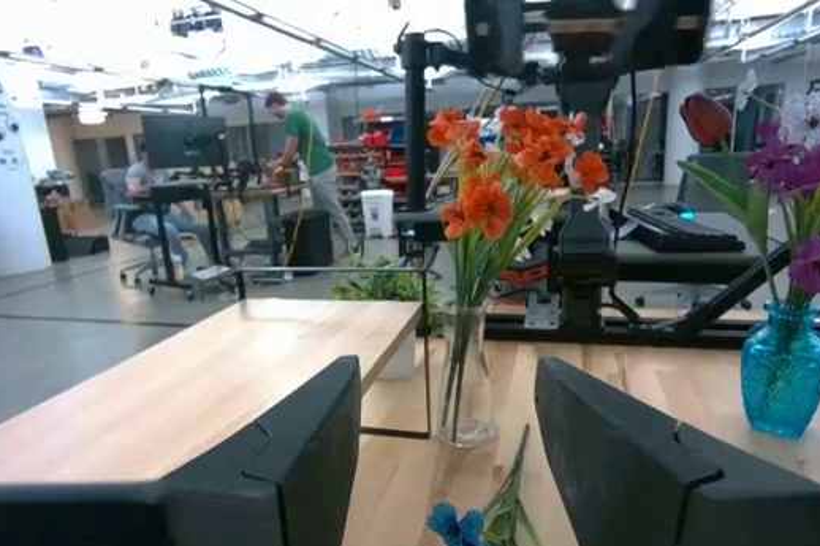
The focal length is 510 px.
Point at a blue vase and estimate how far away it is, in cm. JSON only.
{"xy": [787, 350], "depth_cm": 48.6}
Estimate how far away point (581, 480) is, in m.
0.084
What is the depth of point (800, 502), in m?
0.044
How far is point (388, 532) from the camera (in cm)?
40.0
